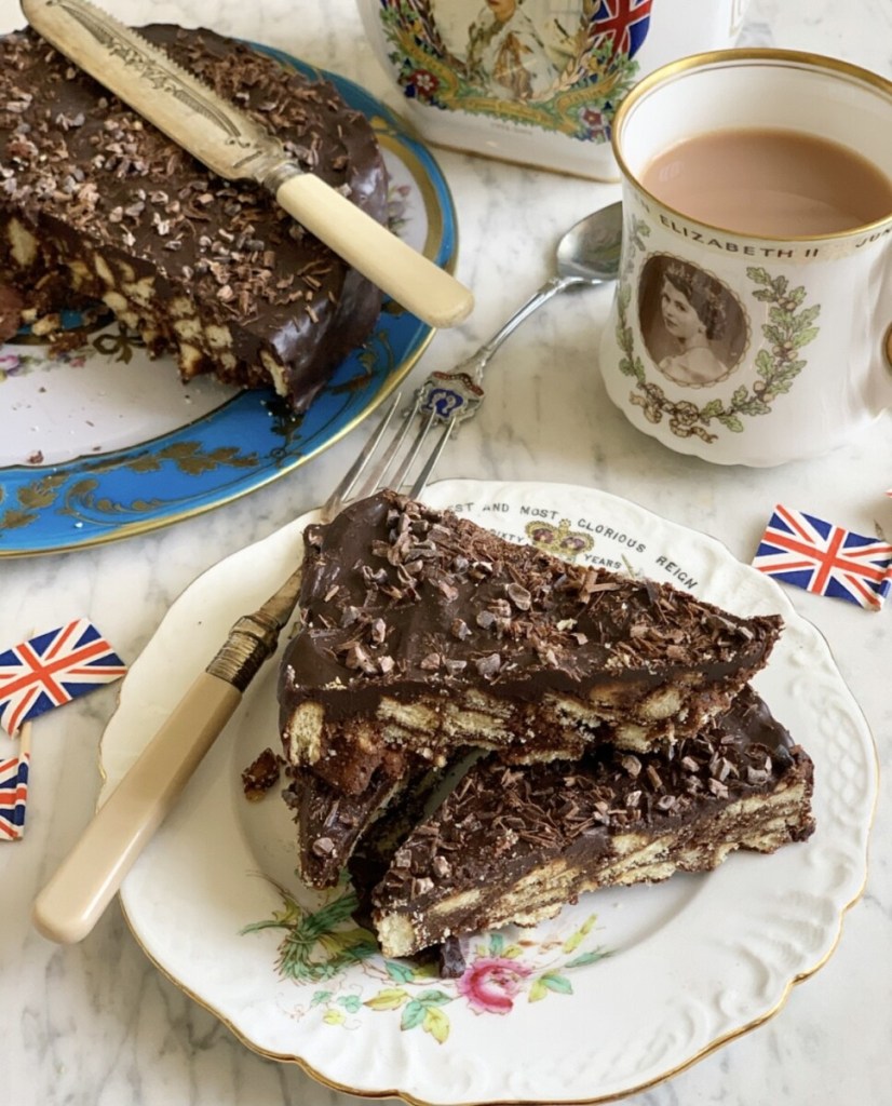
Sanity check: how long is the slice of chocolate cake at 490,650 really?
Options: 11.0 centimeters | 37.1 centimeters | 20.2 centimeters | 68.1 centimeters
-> 11.0 centimeters
